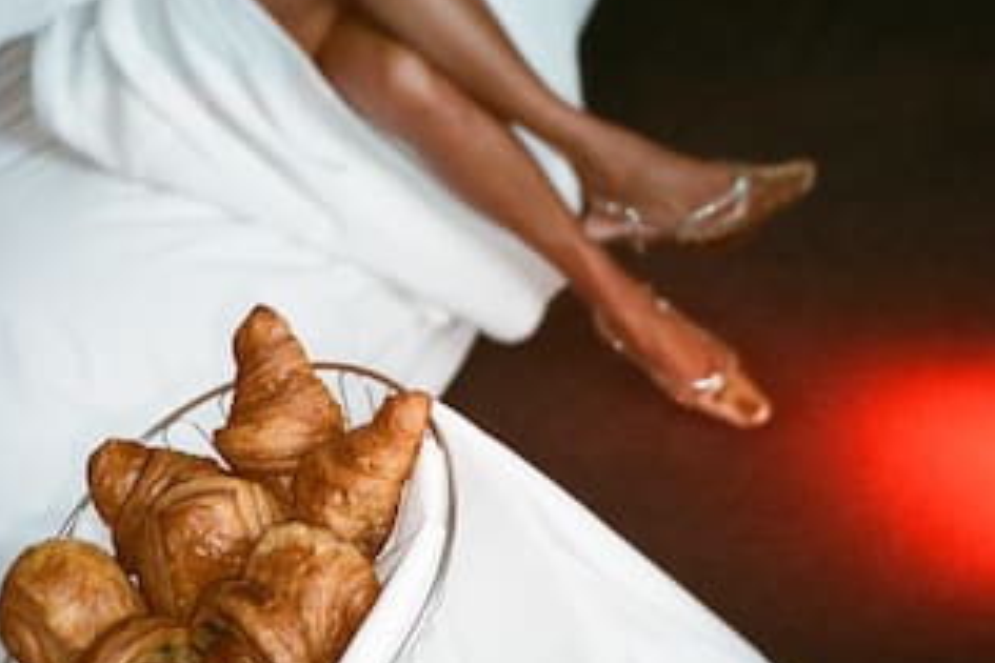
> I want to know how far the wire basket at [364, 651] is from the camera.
The wire basket at [364, 651] sits about 22.5 in away.
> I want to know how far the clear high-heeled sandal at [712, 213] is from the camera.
The clear high-heeled sandal at [712, 213] sits about 55.5 in away.
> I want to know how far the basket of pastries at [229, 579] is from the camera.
The basket of pastries at [229, 579] sits about 24.0 in away.
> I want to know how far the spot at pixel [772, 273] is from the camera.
The spot at pixel [772, 273] sits about 57.2 in away.
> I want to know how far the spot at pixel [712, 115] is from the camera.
The spot at pixel [712, 115] sits about 63.2 in away.
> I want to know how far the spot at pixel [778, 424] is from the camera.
The spot at pixel [778, 424] sits about 52.7 in away.
